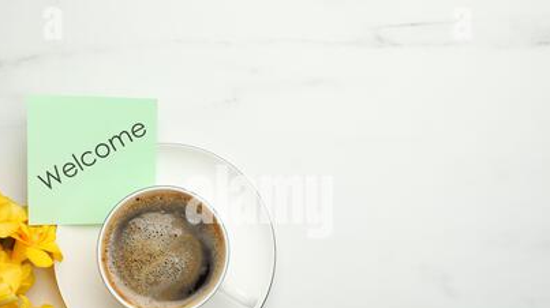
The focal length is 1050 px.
**Question:** dist the green sticky note at (86, 156) to the black coffee at (163, 251)?
Options: 16 mm | 7 mm | 77 mm | 35 mm
**Answer:** 77 mm

**Question:** Find the distance between the green sticky note and the camera.
Options: 650 mm | 1233 mm | 343 mm
**Answer:** 650 mm

**Question:** What's the distance from my viewpoint to the black coffee?
Options: 324 mm | 456 mm | 644 mm
**Answer:** 644 mm

**Question:** Length of the straight line joining point (321, 104) and point (234, 296)?
Options: 141 mm | 212 mm | 94 mm
**Answer:** 141 mm

**Question:** Say the depth of point (25, 221).
Options: 647 mm | 304 mm | 143 mm
**Answer:** 647 mm

**Question:** please estimate depth for point (59, 29)
Options: 1450 mm | 310 mm | 671 mm | 144 mm
**Answer:** 671 mm

**Question:** Tell me how far it is between point (25, 221) and point (59, 29).
Options: 196 mm | 82 mm | 127 mm
**Answer:** 127 mm

**Question:** Depth estimate for point (321, 104), please.
Options: 1482 mm | 687 mm
**Answer:** 687 mm

